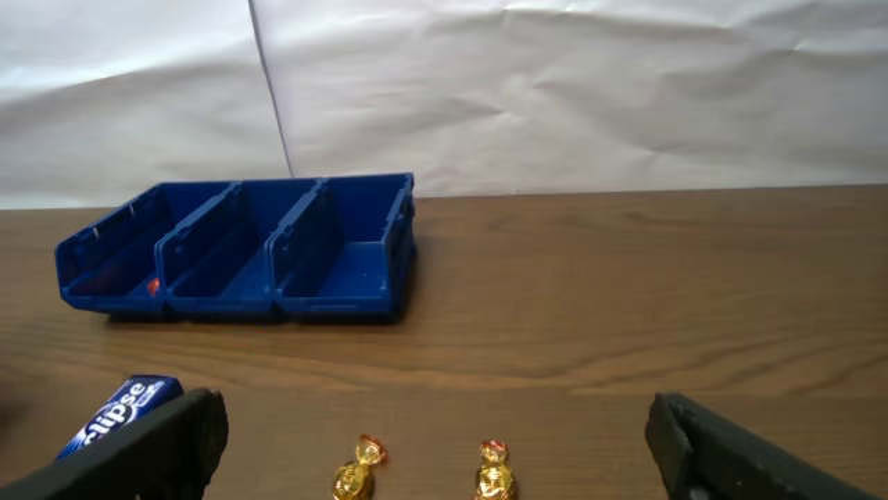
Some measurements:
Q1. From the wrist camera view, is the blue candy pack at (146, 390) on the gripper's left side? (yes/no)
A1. Yes

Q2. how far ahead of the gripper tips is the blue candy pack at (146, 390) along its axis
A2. Roughly 0.152 metres

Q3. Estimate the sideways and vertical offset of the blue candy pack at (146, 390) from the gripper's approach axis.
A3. Left: 0.206 metres, down: 0.156 metres

